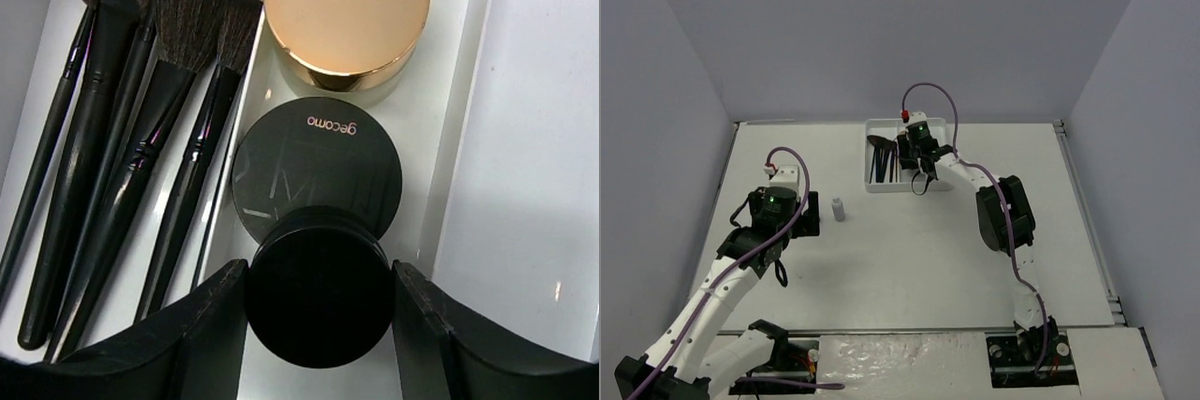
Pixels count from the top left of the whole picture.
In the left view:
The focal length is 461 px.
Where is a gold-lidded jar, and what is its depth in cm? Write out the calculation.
Position in the image: (346, 5)
Edges: (265, 10), (428, 10)
Span in pixels = 428 - 265 = 163 px
Physical span ≈ 5.5 cm
Depth = focal length · physical span / span in pixels = 461 · 5.5 / 163 = 15.6 cm
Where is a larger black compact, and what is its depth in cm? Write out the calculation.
Position in the image: (317, 168)
Edges: (231, 171), (400, 167)
Span in pixels = √((400 - 231)² + (171 - 167)²) = 169 px
Physical span ≈ 6.0 cm
Depth = focal length · physical span / span in pixels = 461 · 6.0 / 169 = 16.4 cm
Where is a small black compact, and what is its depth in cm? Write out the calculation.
Position in the image: (317, 320)
Edges: (318, 225), (318, 367)
Span in pixels = 367 - 225 = 142 px
Physical span ≈ 4.4 cm
Depth = focal length · physical span / span in pixels = 461 · 4.4 / 142 = 14.3 cm
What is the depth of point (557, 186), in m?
0.194
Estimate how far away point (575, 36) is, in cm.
19.7
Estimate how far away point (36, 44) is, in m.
0.191
